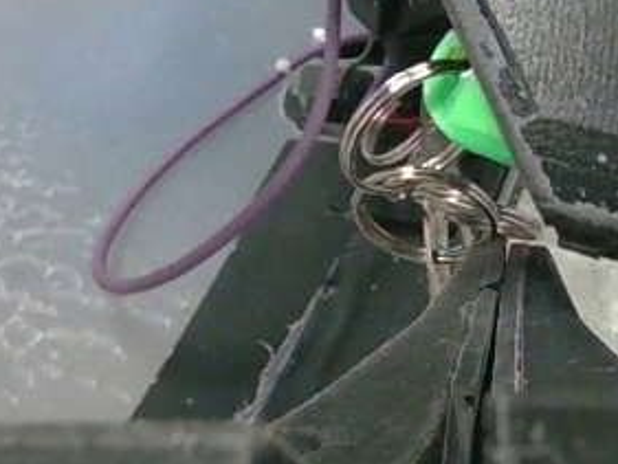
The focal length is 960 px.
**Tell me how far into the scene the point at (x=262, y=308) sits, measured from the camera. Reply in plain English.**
The camera is 18.6 in from the point at (x=262, y=308).

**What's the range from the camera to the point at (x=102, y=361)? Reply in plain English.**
Close to 19.0 in.

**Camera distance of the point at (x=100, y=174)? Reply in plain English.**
I'd say 22.6 in.

